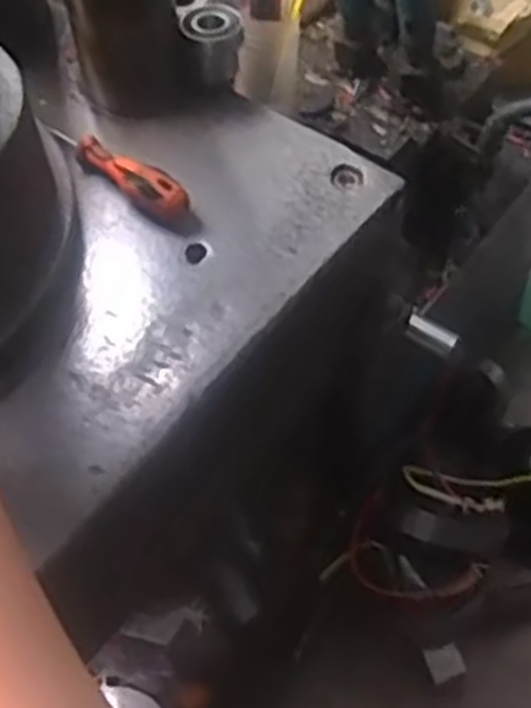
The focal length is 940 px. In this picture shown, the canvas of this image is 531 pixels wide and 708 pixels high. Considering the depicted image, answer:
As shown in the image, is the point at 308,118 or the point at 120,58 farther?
the point at 308,118

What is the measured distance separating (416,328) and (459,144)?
0.15m

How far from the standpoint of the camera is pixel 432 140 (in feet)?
2.35

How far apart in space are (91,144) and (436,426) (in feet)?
1.49

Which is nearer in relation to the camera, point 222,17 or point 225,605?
point 222,17

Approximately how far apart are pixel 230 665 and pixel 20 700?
1.840ft

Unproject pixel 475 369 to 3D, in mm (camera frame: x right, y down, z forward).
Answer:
(195, 14, 870)

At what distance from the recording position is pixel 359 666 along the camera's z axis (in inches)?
32.78

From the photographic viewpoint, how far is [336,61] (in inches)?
28.97

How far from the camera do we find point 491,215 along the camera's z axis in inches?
31.28

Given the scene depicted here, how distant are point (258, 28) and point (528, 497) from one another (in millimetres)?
510

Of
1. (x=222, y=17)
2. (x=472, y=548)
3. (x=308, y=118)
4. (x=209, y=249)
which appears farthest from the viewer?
(x=472, y=548)

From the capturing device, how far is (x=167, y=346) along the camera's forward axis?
49.3 centimetres

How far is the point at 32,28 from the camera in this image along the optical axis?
611mm

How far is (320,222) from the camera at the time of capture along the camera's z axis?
1.763 feet

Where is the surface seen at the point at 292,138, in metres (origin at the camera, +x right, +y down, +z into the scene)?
(0.017, -0.131, 0.572)

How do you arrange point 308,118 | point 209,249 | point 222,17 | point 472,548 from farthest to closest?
point 472,548, point 308,118, point 222,17, point 209,249

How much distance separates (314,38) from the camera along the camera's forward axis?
789mm

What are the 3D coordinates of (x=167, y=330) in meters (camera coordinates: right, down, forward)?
(-0.051, -0.013, 0.498)

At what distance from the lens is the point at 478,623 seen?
0.84 metres

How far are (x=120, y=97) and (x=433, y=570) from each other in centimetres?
50.4

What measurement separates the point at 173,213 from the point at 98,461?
154mm

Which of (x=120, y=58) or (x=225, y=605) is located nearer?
(x=120, y=58)
